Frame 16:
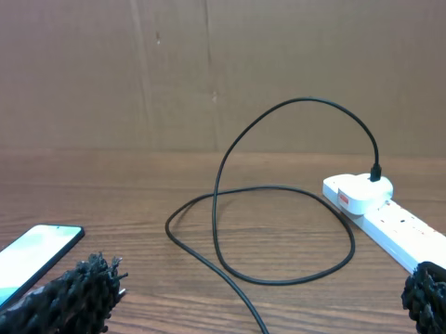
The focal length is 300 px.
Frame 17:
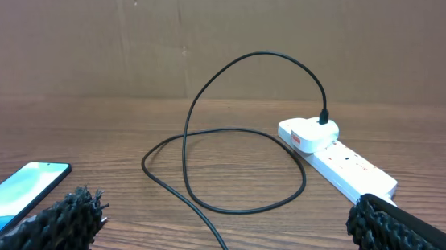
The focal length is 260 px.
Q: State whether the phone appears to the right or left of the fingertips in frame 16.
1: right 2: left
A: 2
